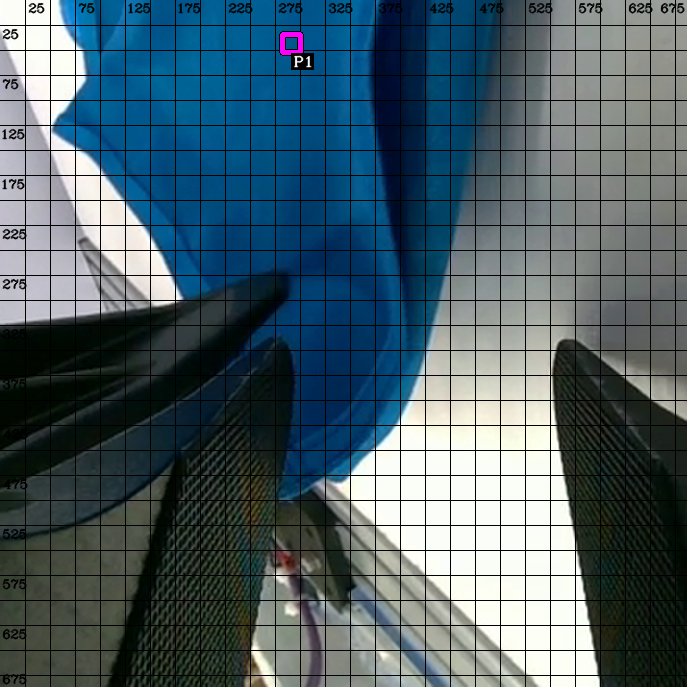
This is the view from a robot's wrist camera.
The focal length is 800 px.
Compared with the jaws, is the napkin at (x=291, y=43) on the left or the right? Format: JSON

{"answer": "left"}

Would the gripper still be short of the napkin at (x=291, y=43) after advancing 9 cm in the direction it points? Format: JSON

{"answer": false}

